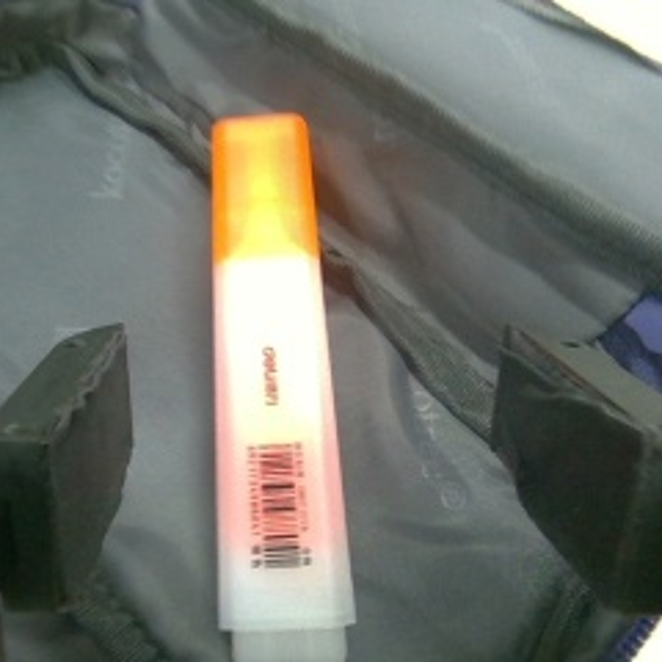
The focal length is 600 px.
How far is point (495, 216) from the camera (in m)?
0.136
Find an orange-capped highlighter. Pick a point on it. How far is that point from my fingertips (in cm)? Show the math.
Where the fingertips would meet: pixel (308, 365), depth ~ 11.2 cm
Orange-capped highlighter: pixel (285, 566), depth ~ 11.2 cm
Ahead = object depth - fingertip depth = 11.2 - 11.2 = 0.0 cm
Right of the fingertips ~ -0.4 cm
Down from the fingertips ~ 3.8 cm
Straight-line distance = sqrt(ahead**2 + right**2 + down**2) = sqrt(0.0**2 + (-0.4)**2 + 3.8**2) = 3.8 cm
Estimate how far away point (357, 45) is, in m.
0.146
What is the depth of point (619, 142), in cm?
14.1
